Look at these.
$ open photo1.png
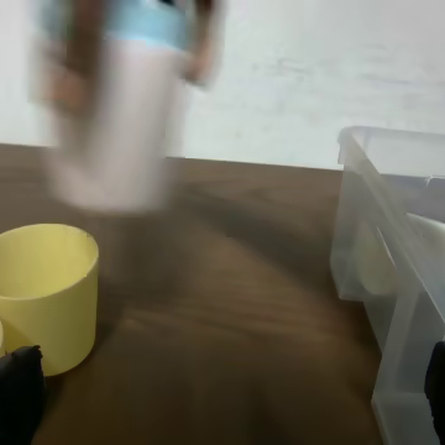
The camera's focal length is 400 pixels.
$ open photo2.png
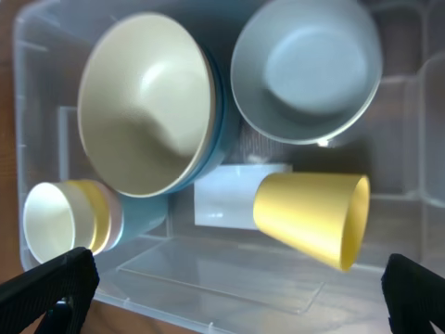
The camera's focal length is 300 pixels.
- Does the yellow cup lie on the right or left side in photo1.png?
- Left
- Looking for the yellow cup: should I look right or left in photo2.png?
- Right
